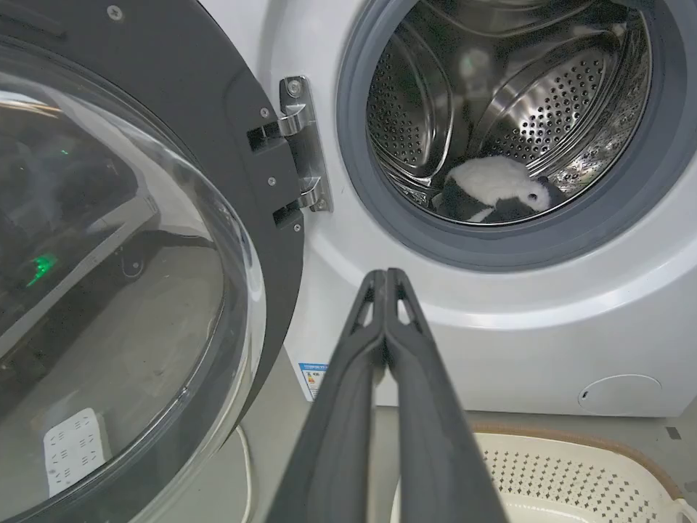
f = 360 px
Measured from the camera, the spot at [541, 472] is 17.4 inches away.
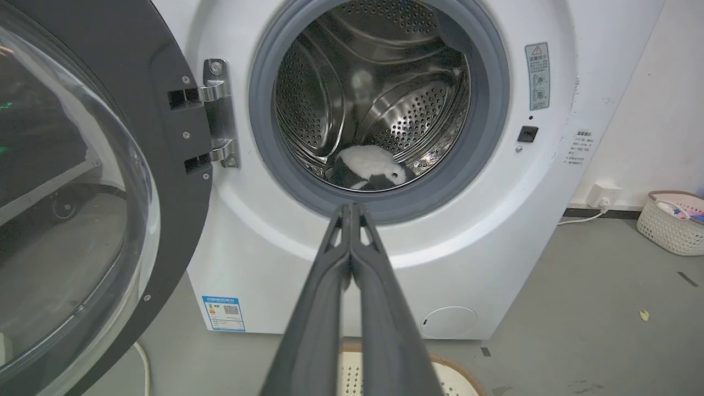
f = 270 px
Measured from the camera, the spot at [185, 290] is 26.0 inches away.
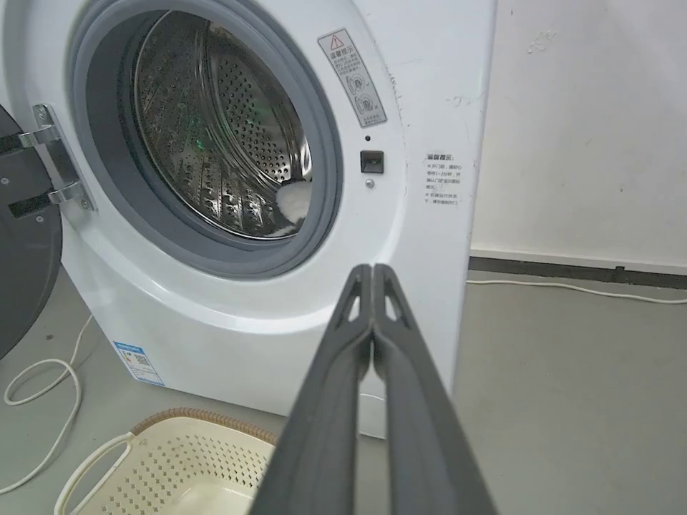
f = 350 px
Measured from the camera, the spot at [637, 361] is 25.7 inches away.
